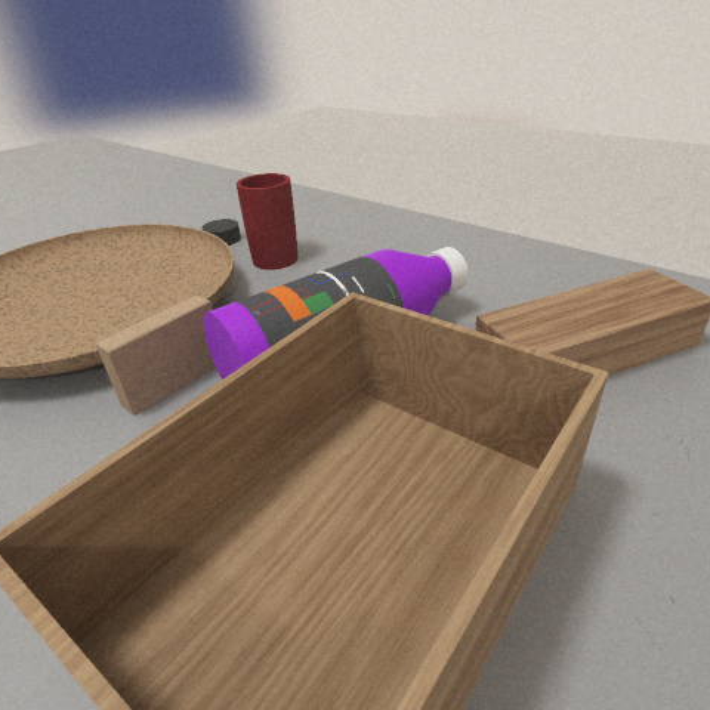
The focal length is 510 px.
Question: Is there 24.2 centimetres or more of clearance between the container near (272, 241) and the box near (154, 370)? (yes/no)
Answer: no

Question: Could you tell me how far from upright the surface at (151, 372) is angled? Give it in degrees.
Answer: 0°

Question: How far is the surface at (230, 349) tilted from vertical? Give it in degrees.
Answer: 1°

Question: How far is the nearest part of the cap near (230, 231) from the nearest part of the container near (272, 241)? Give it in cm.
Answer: 3.9 centimetres

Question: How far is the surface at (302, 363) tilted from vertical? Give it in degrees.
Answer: 0°

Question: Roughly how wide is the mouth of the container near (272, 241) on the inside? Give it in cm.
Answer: 3.5 centimetres

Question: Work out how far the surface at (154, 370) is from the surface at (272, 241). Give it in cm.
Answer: 16.8 centimetres

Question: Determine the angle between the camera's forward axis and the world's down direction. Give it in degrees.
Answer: 55°

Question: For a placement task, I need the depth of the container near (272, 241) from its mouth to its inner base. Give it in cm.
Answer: 6.2 centimetres

